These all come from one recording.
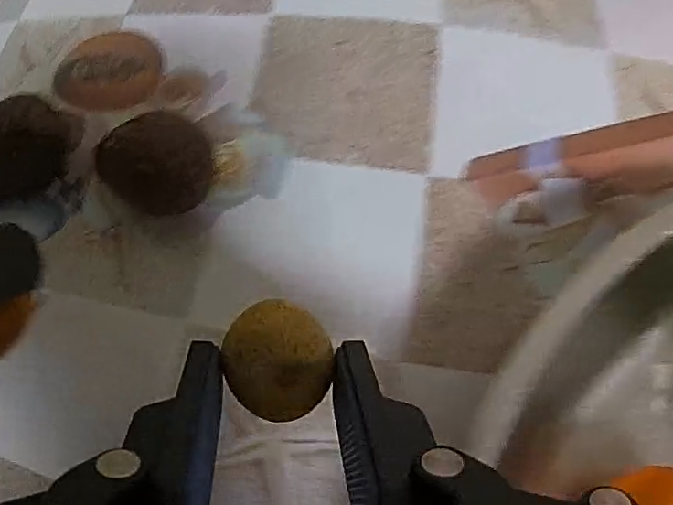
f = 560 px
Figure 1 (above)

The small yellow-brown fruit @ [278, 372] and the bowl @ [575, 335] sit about 3 in from each other.
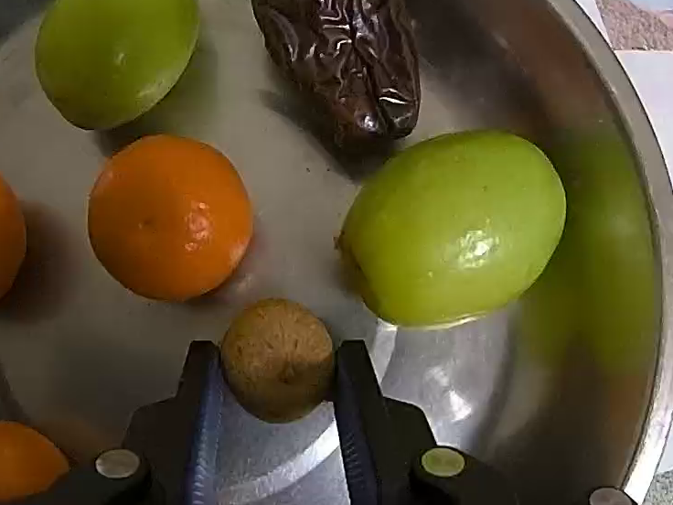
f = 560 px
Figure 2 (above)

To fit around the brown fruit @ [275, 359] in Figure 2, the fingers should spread 1 in.
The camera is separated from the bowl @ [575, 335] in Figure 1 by 5 in.
